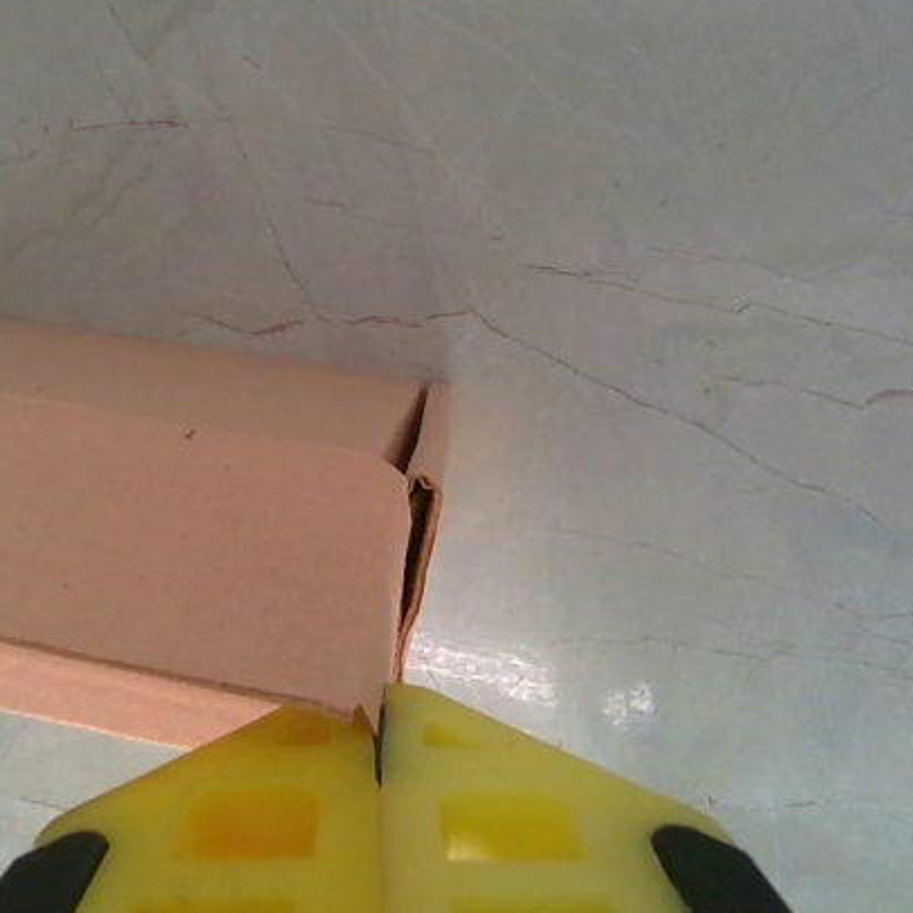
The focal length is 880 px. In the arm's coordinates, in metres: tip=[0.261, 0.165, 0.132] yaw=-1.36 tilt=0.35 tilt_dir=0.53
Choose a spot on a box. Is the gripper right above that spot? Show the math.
Box: at (155, 541)
Where the gripper would land: (428, 494)
Error right in the image ~ -0.024 m
Error up in the image ~ 0.021 m, after correcting for the viewing angle (in raw pixels, the point is below the landing spot)
Image right, in the arm's axes = (cos(yaw), sin(yaw)) = (cos(-1.36), sin(-1.36)) = (0.209, -0.978)
Image up, in the arm's axes = (-sin(yaw), cos(yaw)) = (0.978, 0.209)
Move = error right * image right + error up * image up = -0.024 * (0.209, -0.978) + 0.021 * (0.978, 0.209) = (0.016, 0.028) m
Goal = tip + move = (0.261, 0.165) + (0.016, 0.028) = (0.277, 0.193) m
Length of the move = sqrt(0.016**2 + 0.028**2) = 0.032 m
Lined up (within 0.02 m)? 0.032 >= 0.02, so no
